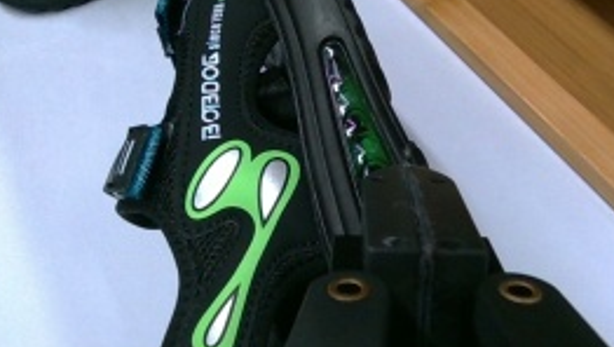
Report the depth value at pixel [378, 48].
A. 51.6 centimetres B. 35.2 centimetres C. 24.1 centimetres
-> C
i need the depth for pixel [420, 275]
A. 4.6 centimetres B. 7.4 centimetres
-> B
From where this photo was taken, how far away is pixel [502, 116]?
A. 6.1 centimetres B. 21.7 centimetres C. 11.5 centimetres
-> B
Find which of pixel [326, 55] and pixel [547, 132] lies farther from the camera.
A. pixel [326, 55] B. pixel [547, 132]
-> B
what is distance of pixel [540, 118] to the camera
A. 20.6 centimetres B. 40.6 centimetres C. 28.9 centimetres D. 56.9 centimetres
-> A
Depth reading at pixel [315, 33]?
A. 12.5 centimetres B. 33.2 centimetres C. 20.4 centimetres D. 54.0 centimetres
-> A
